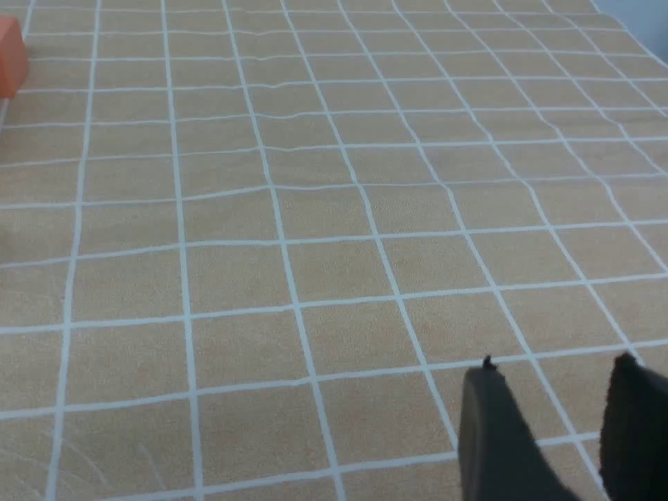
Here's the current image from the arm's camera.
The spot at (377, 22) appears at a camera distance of 0.514 metres.
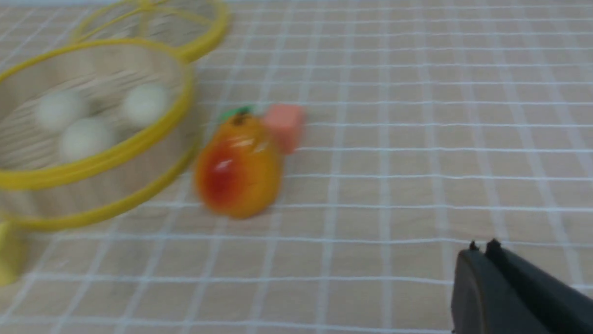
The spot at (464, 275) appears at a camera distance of 0.098 metres.
